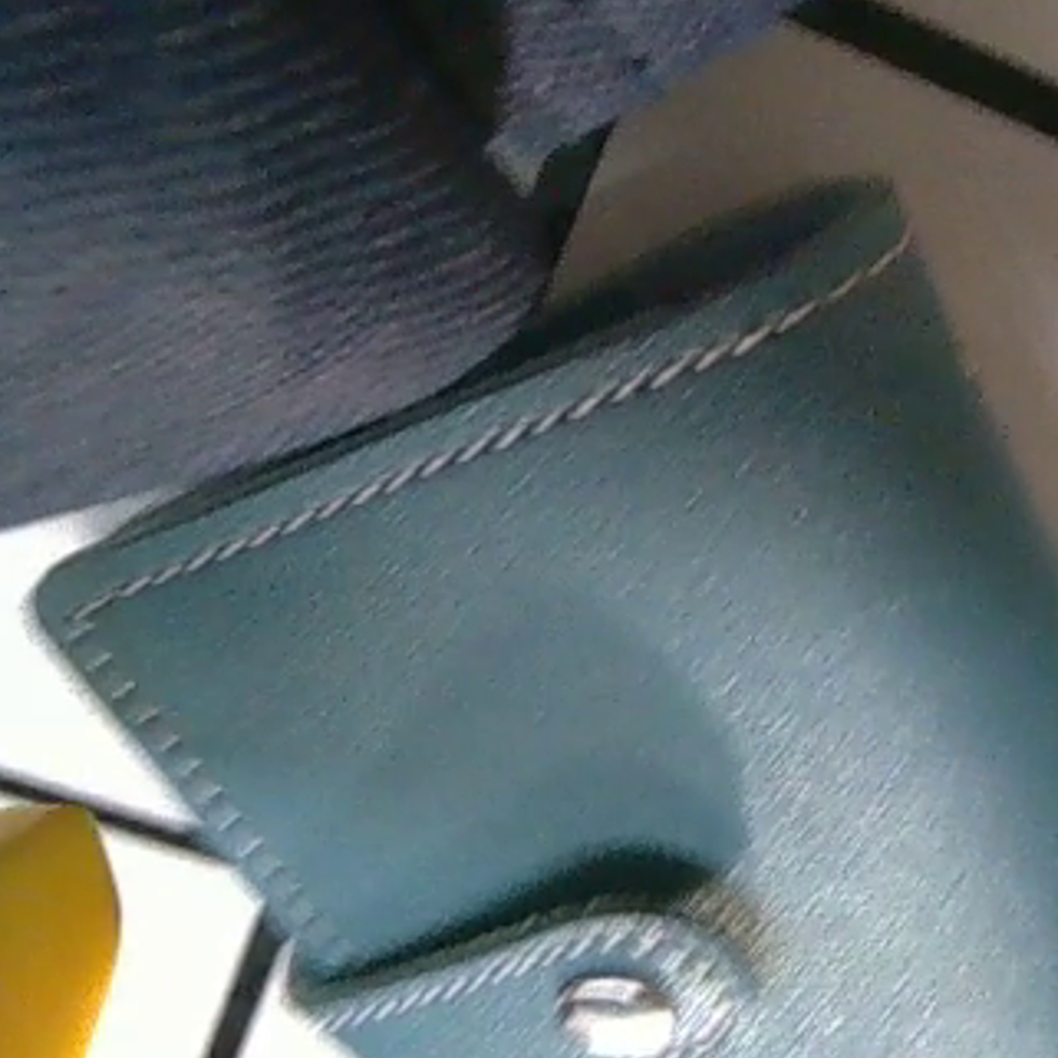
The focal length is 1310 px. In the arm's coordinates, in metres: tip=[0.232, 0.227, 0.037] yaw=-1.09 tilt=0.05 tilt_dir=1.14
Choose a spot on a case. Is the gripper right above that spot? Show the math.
Case: at (753, 670)
Where the gripper would land: (747, 789)
Error right in the image ≈ 0.002 m
Error up in the image ≈ 0.012 m
Image right, in the arm's axes = (cos(yaw), sin(yaw)) = (cos(-1.09), sin(-1.09)) = (0.462, -0.887)
Image up, in the arm's axes = (-sin(yaw), cos(yaw)) = (0.887, 0.462)
Move = error right × image right + error up × image up = 0.002 × (0.462, -0.887) + 0.012 × (0.887, 0.462) = (0.012, 0.004) m
New position = tip + move = (0.232, 0.227) + (0.012, 0.004) = (0.244, 0.231) m
Distance to move = √(0.012² + 0.004²) = 0.013 m
Lined up (within 0.02 m)? 0.013 < 0.02, so yes
